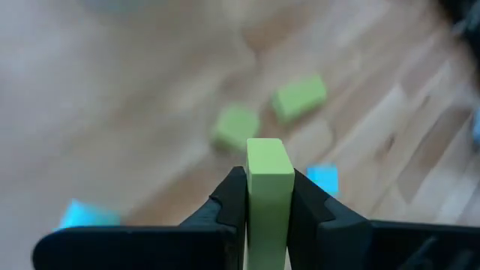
Input: If the image were wrongly displayed as its mirror image, which way would one look from the teal block at x=84, y=214 to find the small teal cube at x=322, y=175, right or left?
Output: Left
Input: Scanning the photo from top to bottom, which of the yellow-green block at x=301, y=96 or the teal block at x=84, y=214 would you reach first?
Output: The yellow-green block
Input: In a Cartesian frame with y pointing up over the image, would subtracting the y of the small teal cube at x=322, y=175 from the y of the yellow-green block at x=301, y=96 give a positive or negative number?
Output: Positive
Input: From the viewpoint of someone looking back toward the camera, is the small teal cube at x=322, y=175 right of the teal block at x=84, y=214?
Output: No
